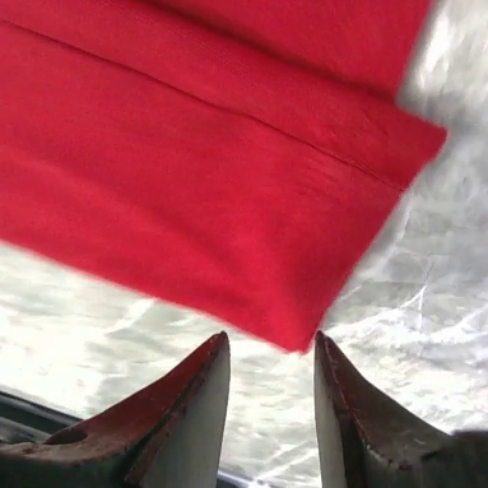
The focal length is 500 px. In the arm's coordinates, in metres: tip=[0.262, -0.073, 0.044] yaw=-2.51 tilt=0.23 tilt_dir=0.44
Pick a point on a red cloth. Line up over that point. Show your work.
Red cloth: pixel (217, 165)
Going straight down, the gripper lands at: (294, 269)
Error right in the picture: about -0.023 m
Error up in the picture: about 0.039 m
Picture right, in the arm's axes = (cos(yaw), sin(yaw)) = (cos(-2.51), sin(-2.51)) = (-0.807, -0.590)
Picture up, in the arm's axes = (-sin(yaw), cos(yaw)) = (0.590, -0.807)
Move = error right * picture right + error up * picture up = -0.023 * (-0.807, -0.590) + 0.039 * (0.590, -0.807) = (0.042, -0.018) m
New position = tip + move = (0.262, -0.073) + (0.042, -0.018) = (0.304, -0.091) m
Length of the move = sqrt(0.042^2 + (-0.018)^2) = 0.046 m
Lined up already (within 0.02 m)? 0.046 >= 0.02, so no
